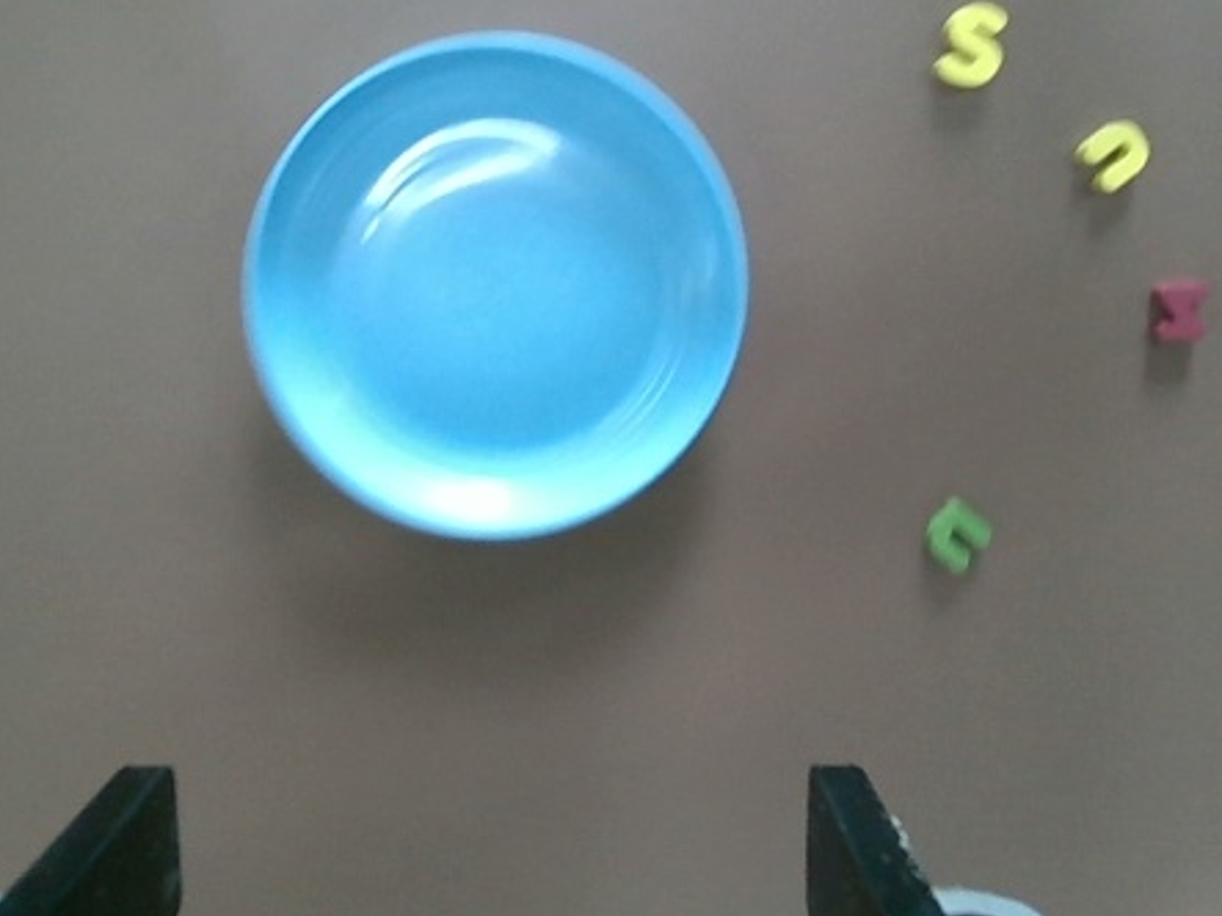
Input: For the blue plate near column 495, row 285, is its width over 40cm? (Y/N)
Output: N
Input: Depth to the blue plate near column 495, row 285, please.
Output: It's about 0.440m away.
